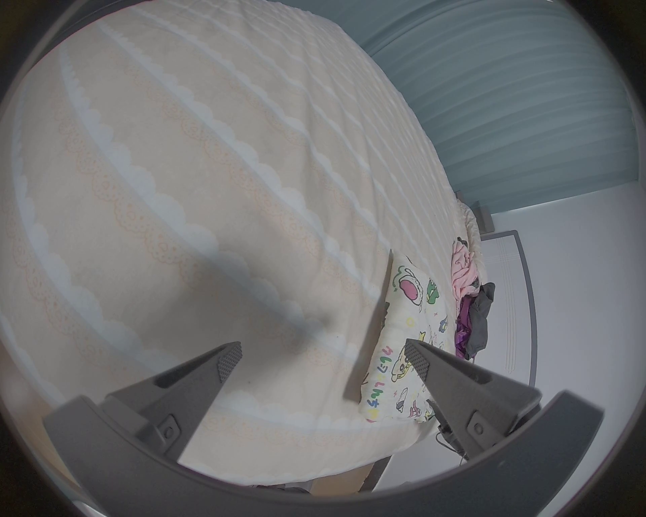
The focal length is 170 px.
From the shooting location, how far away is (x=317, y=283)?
0.154 m

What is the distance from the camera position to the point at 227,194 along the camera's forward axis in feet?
0.373

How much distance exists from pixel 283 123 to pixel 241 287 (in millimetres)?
168

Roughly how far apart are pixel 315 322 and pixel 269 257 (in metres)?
0.067

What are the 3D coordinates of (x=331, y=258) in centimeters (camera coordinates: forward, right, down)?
(17.0, 0.9, 0.0)

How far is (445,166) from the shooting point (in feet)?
3.727

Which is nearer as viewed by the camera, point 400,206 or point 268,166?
point 268,166

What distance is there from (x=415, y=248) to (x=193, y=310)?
1.143 feet

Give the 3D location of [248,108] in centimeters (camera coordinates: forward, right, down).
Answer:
(12.9, -7.1, -14.7)

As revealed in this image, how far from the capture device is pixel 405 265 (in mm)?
219

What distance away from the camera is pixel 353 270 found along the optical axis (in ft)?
0.617

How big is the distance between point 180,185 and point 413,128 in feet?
2.882

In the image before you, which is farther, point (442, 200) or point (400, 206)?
point (442, 200)

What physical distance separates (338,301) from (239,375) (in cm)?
10.7

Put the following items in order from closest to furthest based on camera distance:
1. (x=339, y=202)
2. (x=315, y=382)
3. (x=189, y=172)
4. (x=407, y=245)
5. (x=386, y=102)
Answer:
(x=189, y=172), (x=315, y=382), (x=339, y=202), (x=407, y=245), (x=386, y=102)

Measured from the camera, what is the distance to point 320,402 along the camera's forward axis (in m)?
0.132

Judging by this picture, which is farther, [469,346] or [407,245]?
[469,346]

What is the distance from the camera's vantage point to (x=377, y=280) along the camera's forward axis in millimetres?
215

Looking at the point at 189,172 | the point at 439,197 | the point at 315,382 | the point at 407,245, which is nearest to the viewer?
the point at 189,172

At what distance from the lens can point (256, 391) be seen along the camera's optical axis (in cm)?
10.2

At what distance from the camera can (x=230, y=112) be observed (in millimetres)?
118

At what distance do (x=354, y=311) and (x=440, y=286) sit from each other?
1.160 ft

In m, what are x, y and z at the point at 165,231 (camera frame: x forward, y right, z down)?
(0.085, -0.097, -0.017)
